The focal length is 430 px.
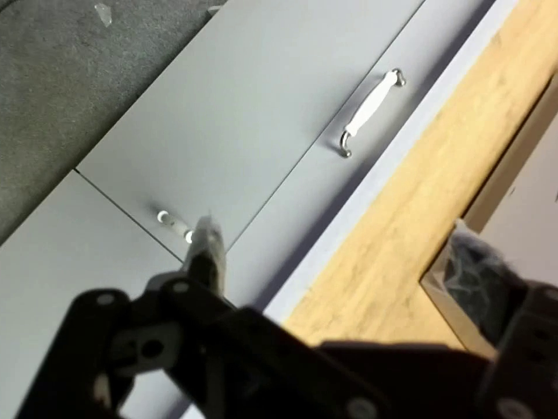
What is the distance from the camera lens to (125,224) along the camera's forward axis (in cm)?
67.7

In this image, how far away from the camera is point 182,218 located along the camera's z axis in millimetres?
617

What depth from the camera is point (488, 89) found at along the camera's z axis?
0.57 meters

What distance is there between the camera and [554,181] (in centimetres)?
56.8

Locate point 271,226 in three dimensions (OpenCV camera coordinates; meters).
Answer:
(-0.011, 0.022, 0.550)

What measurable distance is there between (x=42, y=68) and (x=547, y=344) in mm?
1067

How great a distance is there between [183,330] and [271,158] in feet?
1.67

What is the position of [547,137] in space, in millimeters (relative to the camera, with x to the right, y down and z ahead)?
(358, -96, 603)

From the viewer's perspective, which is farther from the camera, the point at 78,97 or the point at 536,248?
the point at 78,97

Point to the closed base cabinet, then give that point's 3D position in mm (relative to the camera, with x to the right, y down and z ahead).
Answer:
(231,116), at (-77, -150, 686)

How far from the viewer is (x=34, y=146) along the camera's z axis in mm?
949

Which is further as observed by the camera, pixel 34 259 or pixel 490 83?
pixel 34 259

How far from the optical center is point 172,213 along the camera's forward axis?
2.071 feet

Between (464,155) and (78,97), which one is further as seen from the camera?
(78,97)

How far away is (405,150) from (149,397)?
0.40 metres

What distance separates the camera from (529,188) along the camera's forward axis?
0.58 meters

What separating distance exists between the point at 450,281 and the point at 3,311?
2.604 ft

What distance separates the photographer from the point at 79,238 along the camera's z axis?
71.6cm
